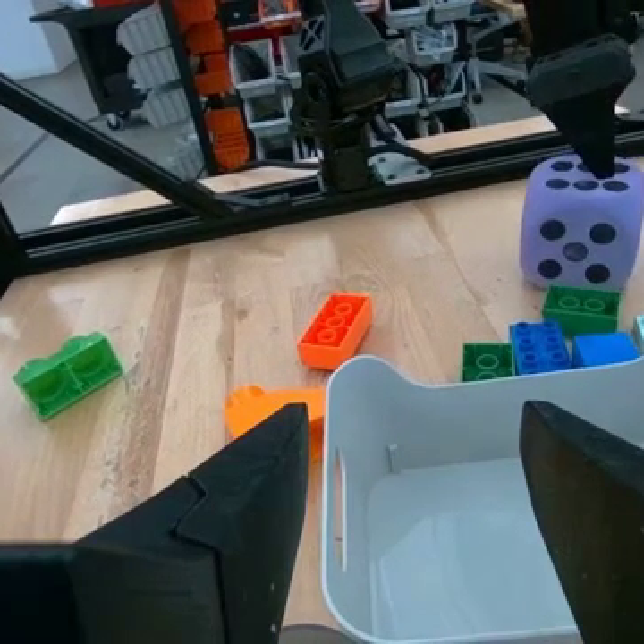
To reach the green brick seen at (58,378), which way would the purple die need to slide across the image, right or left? Left.
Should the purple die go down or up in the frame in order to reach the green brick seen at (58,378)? Down.
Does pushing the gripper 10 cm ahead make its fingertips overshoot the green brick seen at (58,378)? Nope.
